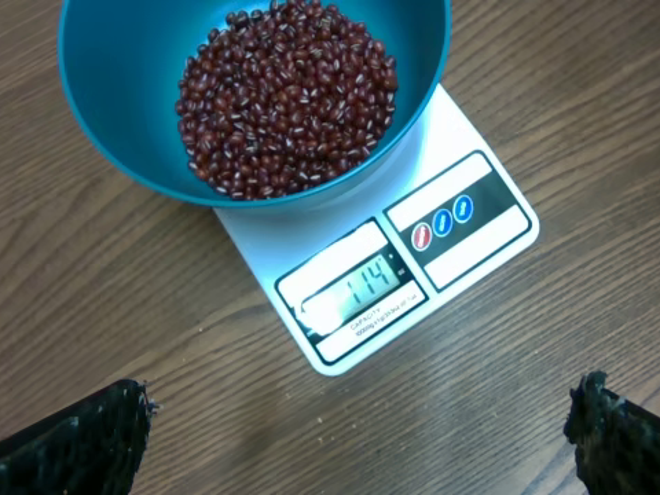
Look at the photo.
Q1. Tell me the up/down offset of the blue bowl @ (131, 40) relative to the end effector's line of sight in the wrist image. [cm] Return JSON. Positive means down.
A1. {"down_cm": -6.8}

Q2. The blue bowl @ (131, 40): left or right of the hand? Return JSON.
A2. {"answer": "left"}

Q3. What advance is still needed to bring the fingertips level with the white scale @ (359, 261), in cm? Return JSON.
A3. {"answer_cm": 15.0}

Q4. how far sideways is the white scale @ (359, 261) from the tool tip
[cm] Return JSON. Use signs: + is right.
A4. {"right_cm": -0.3}

